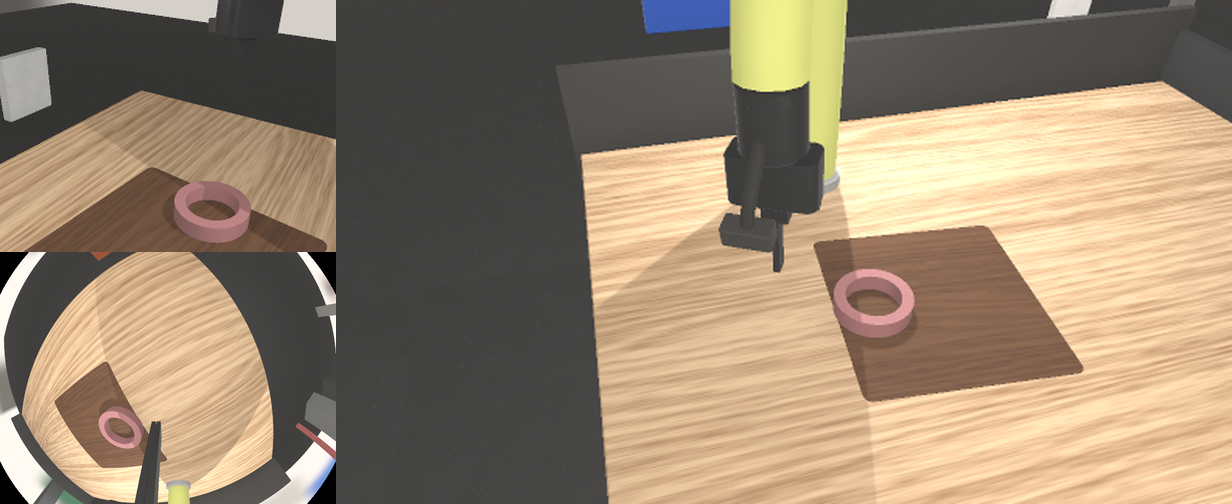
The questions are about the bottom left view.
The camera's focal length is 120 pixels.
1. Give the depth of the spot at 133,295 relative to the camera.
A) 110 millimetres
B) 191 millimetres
B) 191 millimetres
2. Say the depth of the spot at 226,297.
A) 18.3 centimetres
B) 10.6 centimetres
A) 18.3 centimetres
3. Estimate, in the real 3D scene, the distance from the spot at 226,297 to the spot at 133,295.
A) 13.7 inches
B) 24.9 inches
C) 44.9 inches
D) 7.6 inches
D) 7.6 inches
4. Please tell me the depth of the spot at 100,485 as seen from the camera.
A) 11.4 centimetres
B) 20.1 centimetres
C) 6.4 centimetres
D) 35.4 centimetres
D) 35.4 centimetres
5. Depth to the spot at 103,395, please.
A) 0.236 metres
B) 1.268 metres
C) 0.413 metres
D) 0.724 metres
A) 0.236 metres
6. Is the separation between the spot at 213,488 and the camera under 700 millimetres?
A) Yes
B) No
A) Yes
